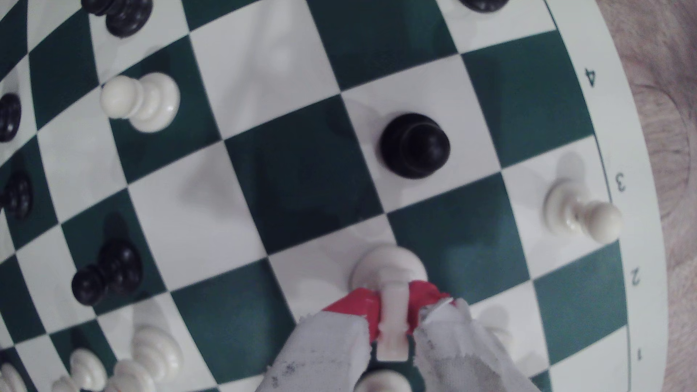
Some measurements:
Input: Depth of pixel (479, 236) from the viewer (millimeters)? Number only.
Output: 131
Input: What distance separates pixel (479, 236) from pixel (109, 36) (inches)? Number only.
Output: 5.5
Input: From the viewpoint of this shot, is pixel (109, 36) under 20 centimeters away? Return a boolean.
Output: true
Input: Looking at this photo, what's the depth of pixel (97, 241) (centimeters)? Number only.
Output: 12.7
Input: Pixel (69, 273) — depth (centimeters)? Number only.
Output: 12.8
